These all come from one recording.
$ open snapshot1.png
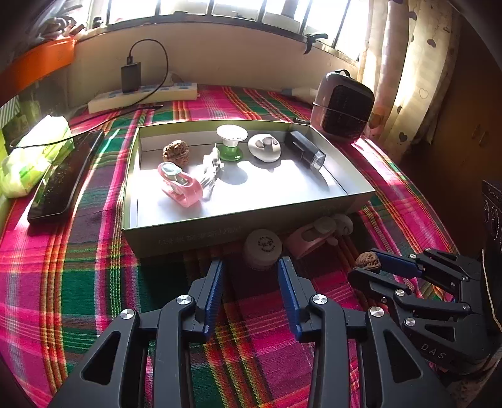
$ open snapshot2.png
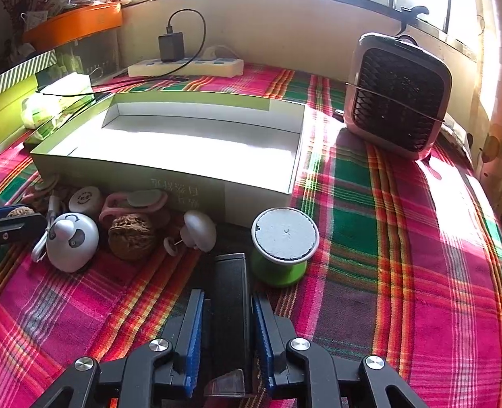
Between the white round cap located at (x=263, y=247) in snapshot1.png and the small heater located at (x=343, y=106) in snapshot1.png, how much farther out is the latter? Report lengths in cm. 14.3 centimetres
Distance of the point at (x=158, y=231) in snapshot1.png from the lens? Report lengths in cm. 10.9 centimetres
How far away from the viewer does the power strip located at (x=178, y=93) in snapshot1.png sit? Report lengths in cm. 32.4 centimetres
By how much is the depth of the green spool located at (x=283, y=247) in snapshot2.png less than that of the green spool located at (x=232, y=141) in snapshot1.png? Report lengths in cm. 8.1 centimetres
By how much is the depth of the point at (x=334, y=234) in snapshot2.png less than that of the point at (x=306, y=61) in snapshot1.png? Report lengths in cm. 28.9 centimetres
